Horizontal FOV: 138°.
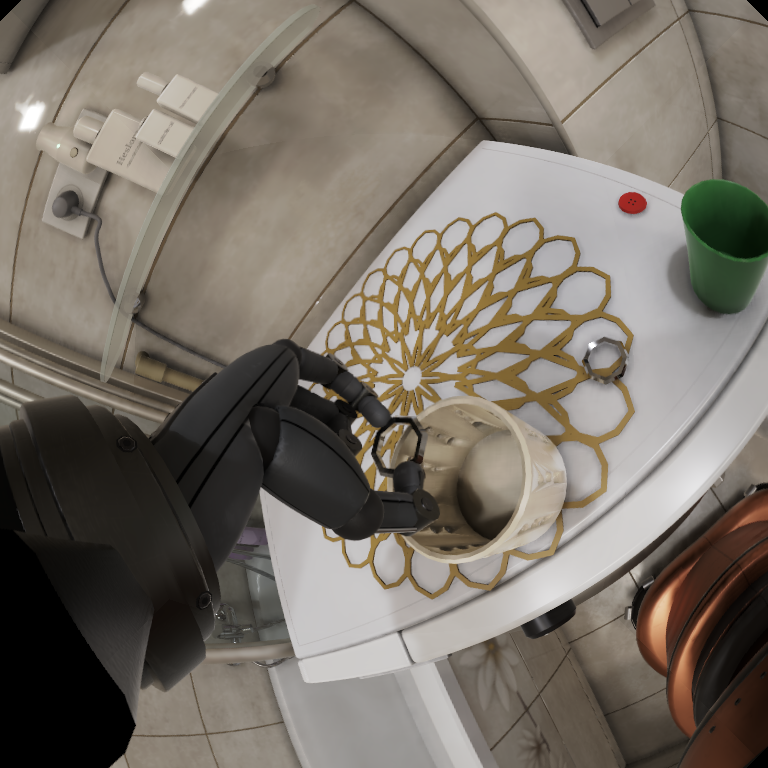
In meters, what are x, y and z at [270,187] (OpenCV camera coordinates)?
(-0.146, -0.252, 0.337)

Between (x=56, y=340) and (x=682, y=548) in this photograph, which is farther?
(x=682, y=548)

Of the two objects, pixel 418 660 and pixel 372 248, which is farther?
pixel 372 248

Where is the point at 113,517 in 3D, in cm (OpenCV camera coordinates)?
(-3.7, 1.8, 3.0)

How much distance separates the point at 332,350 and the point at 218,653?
1.359 ft

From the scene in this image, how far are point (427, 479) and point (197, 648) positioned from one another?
16.7 cm

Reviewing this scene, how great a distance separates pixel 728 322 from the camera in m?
0.107

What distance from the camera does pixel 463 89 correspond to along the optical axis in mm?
285

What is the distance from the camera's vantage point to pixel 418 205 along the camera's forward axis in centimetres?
41.9

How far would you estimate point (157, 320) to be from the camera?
1.293 feet

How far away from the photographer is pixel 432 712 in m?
0.330

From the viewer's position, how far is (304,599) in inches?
11.66

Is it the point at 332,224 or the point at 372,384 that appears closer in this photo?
the point at 372,384

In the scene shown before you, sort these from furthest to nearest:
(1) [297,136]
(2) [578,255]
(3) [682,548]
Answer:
(3) [682,548], (1) [297,136], (2) [578,255]

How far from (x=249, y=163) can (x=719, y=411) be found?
0.498 m

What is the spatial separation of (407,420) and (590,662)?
3.623ft

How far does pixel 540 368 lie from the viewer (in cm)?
20.2

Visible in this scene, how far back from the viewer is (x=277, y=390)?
91mm

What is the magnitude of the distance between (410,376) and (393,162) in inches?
11.98

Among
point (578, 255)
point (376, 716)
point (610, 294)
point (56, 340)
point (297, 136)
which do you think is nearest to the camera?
point (610, 294)

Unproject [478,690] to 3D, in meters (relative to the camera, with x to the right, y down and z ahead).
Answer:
(0.175, 0.567, 0.375)

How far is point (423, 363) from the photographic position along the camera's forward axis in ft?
0.928
